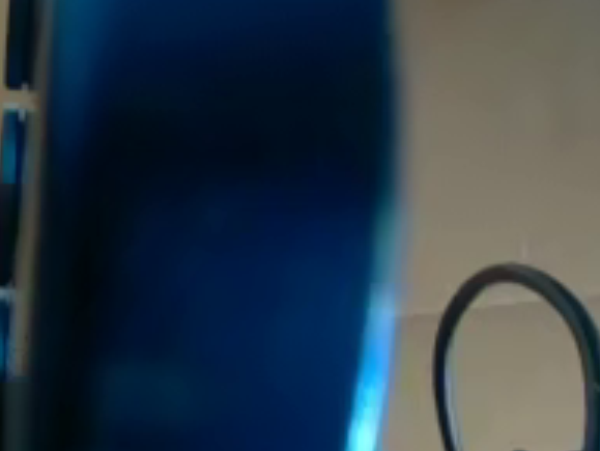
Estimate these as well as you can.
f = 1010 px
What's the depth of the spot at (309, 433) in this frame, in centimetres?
5.8
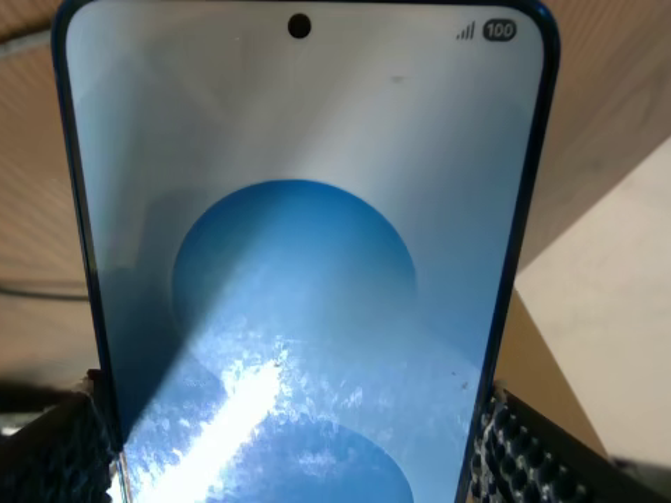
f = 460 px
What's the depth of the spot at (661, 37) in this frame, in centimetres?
28.4
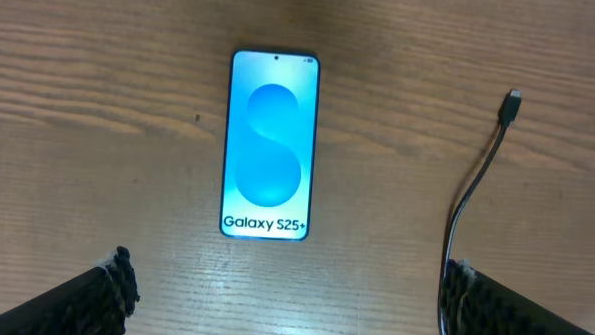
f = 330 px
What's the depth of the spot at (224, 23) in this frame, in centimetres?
27.5
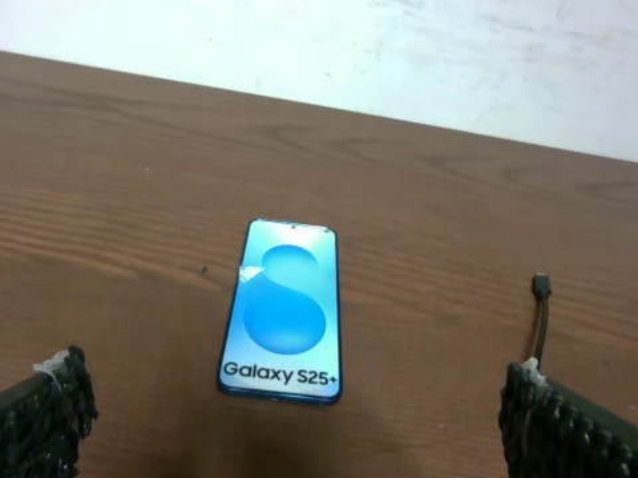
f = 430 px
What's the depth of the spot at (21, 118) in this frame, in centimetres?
43.0
